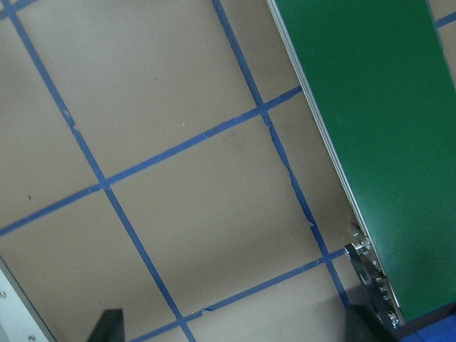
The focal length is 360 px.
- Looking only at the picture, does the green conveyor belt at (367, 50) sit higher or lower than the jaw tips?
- Higher
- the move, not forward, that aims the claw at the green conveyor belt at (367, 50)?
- Right 16.5 centimetres and up 18.1 centimetres
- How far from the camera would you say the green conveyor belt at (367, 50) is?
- 40.0 centimetres
